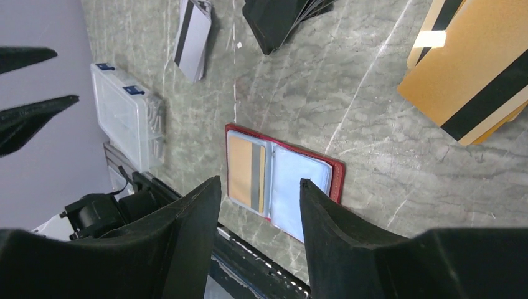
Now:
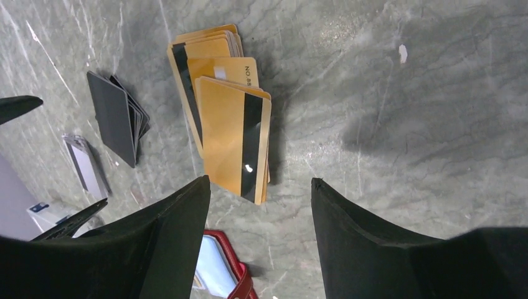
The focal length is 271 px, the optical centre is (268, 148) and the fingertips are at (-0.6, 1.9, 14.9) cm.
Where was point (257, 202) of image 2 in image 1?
[463, 142]
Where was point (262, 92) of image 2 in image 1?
out of view
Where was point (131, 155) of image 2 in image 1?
[279, 36]
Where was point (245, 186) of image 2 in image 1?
[459, 116]
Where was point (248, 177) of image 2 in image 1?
[476, 107]
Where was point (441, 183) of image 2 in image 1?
out of view
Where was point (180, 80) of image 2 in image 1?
out of view
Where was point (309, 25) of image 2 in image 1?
out of view
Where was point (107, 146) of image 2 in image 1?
[244, 18]
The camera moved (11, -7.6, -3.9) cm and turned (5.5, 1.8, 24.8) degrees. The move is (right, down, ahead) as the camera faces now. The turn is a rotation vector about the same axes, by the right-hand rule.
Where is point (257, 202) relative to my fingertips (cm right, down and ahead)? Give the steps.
Same point in image 1: (463, 142)
Lens distortion: small
With the camera's turn undone = (463, 142) rotated by (-5.5, -1.8, -24.8) degrees = (434, 90)
Shift in x = 434 - 257 = 177 px
Pixels from centre = 434 - 268 = 166 px
Depth = (focal length * move right - pixels from centre * move ahead) / shift = (271 * 11 - 166 * (-3.9)) / 177 = (2981 - (-647.4)) / 177 = 3628.4 / 177 = 20.5 cm
Right of the camera = (x - centre x) * depth / focal length = (257 - 268) * 20.5 / 271 = -0.8 cm
Down from the camera = (y - centre y) * depth / focal length = (202 - 148) * 20.5 / 271 = 4.1 cm
Offset = (right, down, depth) - fingertips = (-0.8, 4.1, 20.5) - (-0.6, 1.9, 14.9) = (-0.2, 2.2, 5.6) cm
Would the fingertips close on that exact spot? no
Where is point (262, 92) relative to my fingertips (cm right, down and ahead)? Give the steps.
Same point in image 1: out of view, so can't triangulate
Estimated depth ≈ 15.5 cm
Right of the camera = (x - centre x) * depth / focal length = (262 - 268) * 15.5 / 271 = -0.3 cm
Down from the camera = (y - centre y) * depth / focal length = (92 - 148) * 15.5 / 271 = -3.2 cm
Offset = (right, down, depth) - fingertips = (-0.3, -3.2, 15.5) - (-0.6, 1.9, 14.9) = (0.3, -5.1, 0.6) cm
Would the fingertips close on that exact spot? no
